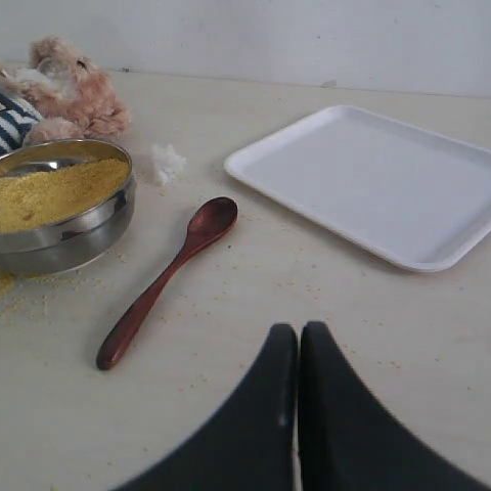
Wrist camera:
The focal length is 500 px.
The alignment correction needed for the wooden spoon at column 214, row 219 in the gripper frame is 7.3cm to the left and 7.9cm down.
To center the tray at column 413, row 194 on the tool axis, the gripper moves 10.8cm to the right and 6.5cm down.
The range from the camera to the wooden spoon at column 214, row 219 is 44.2cm.
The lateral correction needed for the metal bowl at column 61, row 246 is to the left.
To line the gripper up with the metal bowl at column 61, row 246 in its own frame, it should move 16.8cm to the left and 7.0cm down.
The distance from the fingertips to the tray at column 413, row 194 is 36.4cm.
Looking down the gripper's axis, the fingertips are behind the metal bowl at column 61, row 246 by 23.6cm.
